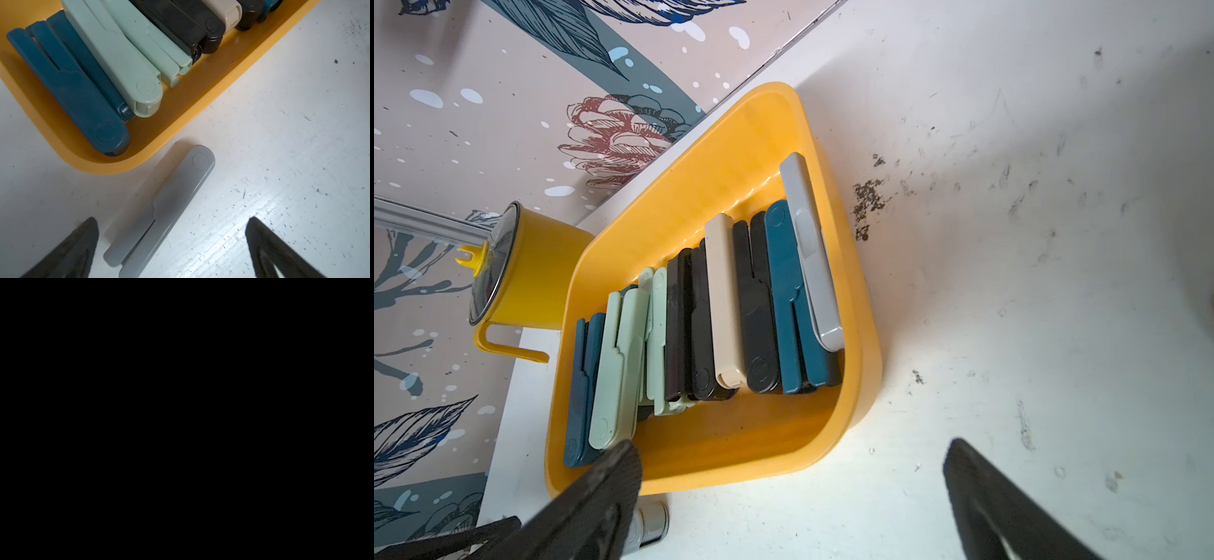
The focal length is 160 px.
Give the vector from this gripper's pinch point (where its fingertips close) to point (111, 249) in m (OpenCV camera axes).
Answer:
(-0.061, 0.048, 0.047)

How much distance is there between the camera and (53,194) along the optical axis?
0.166m

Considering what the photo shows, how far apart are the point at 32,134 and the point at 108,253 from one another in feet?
0.518

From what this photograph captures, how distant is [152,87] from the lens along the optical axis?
0.136 metres

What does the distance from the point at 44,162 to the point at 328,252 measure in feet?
1.086

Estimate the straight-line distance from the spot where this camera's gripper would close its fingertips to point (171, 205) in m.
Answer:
0.056

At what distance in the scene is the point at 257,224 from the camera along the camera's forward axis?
0.089 meters

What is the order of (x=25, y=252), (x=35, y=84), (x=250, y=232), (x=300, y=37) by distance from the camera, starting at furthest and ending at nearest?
(x=300, y=37) → (x=25, y=252) → (x=35, y=84) → (x=250, y=232)

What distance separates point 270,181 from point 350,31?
9.22 inches

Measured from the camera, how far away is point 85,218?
0.544 feet

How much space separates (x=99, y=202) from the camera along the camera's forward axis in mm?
170

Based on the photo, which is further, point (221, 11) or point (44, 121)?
point (221, 11)

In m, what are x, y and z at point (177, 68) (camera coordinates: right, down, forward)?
(-0.008, -0.073, 0.171)

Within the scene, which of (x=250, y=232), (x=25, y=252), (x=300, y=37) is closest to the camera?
(x=250, y=232)

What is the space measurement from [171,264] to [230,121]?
165 millimetres

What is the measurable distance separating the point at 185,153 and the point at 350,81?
23.5 cm

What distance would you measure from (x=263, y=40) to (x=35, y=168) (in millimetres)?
268

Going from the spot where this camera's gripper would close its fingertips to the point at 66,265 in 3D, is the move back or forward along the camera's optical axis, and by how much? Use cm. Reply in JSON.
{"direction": "back", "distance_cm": 3.1}

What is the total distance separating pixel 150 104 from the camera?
135 mm

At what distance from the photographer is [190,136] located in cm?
19.2

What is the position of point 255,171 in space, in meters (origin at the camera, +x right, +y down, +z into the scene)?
(0.081, 0.035, 0.192)

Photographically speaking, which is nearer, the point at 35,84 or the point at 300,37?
the point at 35,84

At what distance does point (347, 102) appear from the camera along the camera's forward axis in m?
0.218

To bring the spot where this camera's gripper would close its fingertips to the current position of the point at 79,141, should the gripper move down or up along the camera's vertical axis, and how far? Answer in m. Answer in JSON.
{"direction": "up", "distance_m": 0.047}

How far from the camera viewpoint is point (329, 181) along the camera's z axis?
0.652ft

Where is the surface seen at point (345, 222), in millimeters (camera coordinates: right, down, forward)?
(178, 88, 192)

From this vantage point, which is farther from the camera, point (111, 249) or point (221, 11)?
point (221, 11)
